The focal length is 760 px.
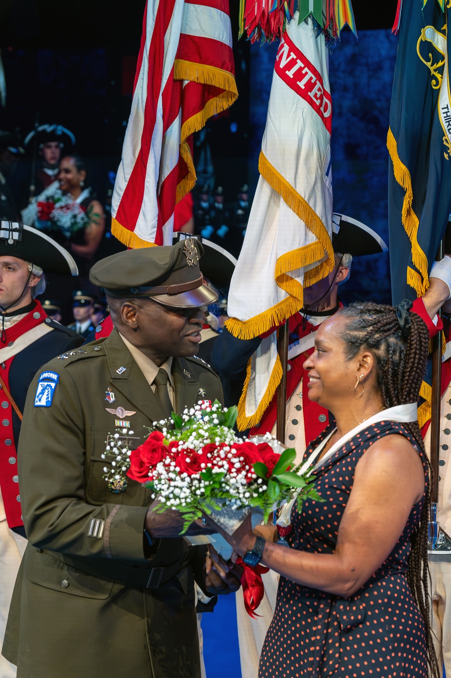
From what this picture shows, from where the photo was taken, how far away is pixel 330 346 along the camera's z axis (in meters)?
2.08

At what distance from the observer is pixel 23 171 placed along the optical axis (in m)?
5.91

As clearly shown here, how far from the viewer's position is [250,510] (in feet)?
6.01

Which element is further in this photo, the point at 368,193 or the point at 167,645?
the point at 368,193

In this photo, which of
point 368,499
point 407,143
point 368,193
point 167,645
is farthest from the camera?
point 368,193

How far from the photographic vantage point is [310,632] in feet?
6.43

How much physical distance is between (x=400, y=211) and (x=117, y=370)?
1721 mm

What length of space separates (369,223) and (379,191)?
0.24 metres

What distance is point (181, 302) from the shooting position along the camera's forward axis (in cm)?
229

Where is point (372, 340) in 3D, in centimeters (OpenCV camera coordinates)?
(39, 0, 204)

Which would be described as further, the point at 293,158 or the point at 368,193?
the point at 368,193

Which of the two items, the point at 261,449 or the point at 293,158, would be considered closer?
the point at 261,449

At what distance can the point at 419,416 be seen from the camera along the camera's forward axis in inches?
133

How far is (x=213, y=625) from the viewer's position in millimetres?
4828

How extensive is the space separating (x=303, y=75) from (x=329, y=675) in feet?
8.25

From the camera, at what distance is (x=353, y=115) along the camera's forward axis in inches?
209

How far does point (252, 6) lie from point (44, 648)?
2.73 m

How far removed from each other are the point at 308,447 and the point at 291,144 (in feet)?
5.26

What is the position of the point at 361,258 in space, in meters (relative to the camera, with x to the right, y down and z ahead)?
(0.97, -0.57, 5.40)

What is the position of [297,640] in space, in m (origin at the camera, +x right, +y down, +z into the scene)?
(0.19, 0.79, 1.98)

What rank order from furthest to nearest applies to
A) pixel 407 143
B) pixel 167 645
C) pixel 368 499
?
pixel 407 143, pixel 167 645, pixel 368 499

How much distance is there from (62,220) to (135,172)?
240 centimetres

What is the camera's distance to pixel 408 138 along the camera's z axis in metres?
3.32
